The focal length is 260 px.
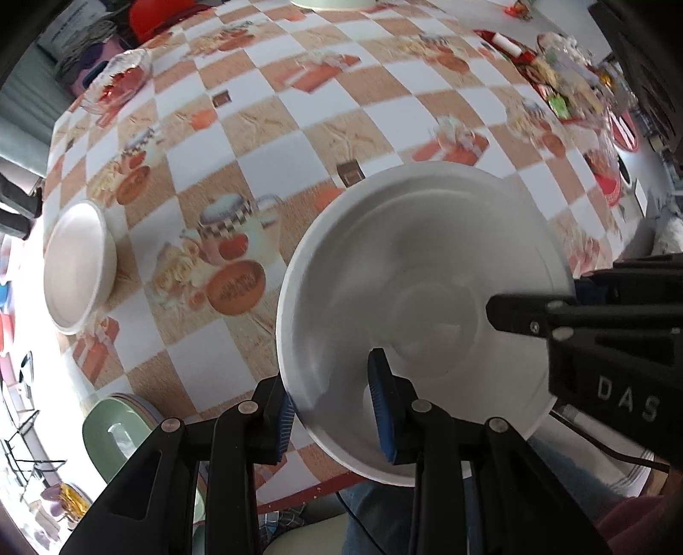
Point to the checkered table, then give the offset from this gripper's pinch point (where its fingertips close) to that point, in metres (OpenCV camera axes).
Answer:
[265, 141], offset (-0.063, -0.171, 0.077)

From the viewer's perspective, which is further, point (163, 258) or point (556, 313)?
point (163, 258)

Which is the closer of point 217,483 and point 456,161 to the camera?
point 217,483

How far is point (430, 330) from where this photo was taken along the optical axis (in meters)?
0.134

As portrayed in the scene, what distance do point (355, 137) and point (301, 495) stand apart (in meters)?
0.330

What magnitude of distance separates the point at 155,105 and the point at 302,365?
14.02 inches

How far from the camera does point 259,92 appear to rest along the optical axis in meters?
0.212

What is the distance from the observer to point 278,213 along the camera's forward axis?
0.665ft

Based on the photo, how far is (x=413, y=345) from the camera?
13.3 cm

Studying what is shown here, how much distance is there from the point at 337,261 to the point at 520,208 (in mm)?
85

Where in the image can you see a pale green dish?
(328,4)

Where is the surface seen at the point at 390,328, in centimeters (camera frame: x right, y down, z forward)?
(2.8, 2.0, 13.0)

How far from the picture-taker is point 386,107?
0.699ft

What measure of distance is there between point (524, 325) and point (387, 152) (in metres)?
0.181

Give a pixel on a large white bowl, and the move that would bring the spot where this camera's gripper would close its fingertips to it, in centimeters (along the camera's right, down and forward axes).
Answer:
[422,281], offset (4.6, -3.9, 0.1)

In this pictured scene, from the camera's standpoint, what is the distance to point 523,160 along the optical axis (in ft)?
0.704

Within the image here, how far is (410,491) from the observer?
0.912 ft

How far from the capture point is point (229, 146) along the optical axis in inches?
8.15

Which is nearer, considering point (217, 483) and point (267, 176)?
point (217, 483)

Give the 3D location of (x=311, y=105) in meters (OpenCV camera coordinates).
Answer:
(-0.023, -0.181, 0.212)
